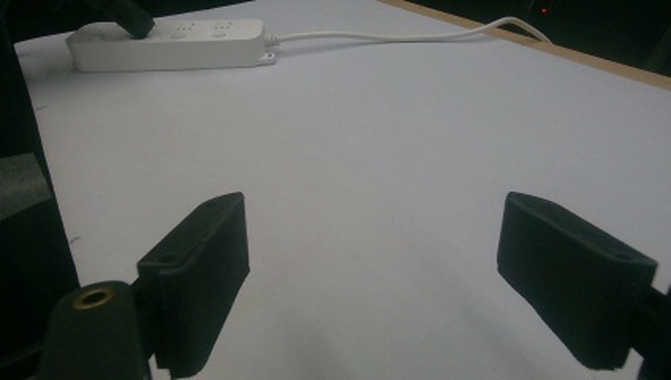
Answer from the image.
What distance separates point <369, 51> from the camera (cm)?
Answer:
41.6 cm
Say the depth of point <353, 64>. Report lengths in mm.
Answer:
388 mm
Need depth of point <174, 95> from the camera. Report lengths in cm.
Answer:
33.0 cm
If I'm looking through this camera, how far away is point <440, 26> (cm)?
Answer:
50.0 cm
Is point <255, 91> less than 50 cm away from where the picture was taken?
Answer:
Yes
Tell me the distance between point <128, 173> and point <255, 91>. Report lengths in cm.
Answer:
14.4 cm
